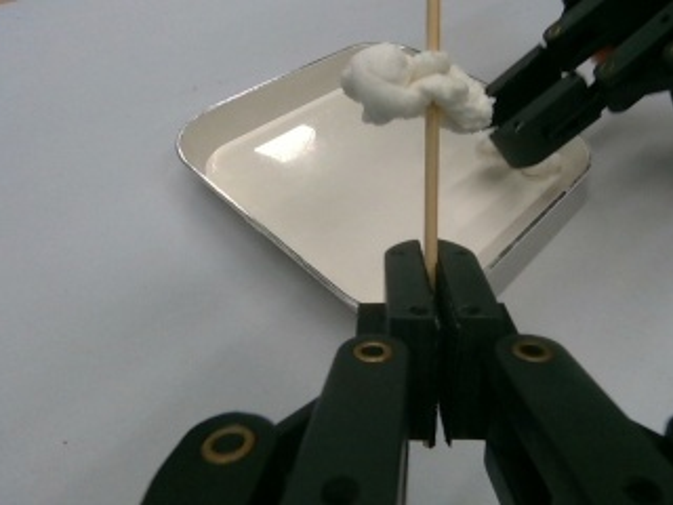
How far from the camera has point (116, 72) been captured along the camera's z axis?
0.28 metres

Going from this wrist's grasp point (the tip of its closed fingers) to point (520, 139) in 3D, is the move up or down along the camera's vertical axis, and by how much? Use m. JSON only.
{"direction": "up", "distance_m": 0.052}

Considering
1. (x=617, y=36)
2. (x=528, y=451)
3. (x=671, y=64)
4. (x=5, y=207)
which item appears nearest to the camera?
(x=528, y=451)

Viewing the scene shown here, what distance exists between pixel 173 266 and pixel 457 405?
14.0 centimetres

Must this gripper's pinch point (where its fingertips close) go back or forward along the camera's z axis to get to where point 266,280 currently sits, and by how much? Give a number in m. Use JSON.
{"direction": "forward", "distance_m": 0.068}

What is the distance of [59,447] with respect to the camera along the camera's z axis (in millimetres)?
142

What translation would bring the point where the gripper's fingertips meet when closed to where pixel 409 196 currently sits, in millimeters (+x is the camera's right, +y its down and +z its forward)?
(13, -33, 96)

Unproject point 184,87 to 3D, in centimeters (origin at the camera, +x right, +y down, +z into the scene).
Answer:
(-8.7, -9.5, 27.1)

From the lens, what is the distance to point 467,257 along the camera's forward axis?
0.310 feet

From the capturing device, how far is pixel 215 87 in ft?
0.89

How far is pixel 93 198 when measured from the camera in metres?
0.21

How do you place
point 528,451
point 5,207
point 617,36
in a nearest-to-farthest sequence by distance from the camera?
point 528,451 → point 617,36 → point 5,207

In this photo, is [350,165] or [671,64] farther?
[350,165]

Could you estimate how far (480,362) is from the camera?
0.241ft

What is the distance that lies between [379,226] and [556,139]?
0.263 ft

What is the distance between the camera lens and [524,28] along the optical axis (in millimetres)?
331

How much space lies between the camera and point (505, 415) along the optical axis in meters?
0.07

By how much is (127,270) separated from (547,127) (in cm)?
17.4

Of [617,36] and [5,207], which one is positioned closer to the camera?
[617,36]

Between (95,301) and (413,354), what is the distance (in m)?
0.14

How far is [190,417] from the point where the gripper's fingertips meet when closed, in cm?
8.6

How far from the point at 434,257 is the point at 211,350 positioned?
0.10m

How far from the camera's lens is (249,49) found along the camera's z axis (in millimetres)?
301

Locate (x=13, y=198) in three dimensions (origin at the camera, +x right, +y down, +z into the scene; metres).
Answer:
(-0.140, -0.023, 0.211)

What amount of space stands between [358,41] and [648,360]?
10.26 inches

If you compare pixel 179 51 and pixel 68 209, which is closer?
pixel 68 209

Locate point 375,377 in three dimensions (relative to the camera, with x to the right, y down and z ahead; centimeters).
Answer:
(0.6, 1.8, 6.5)
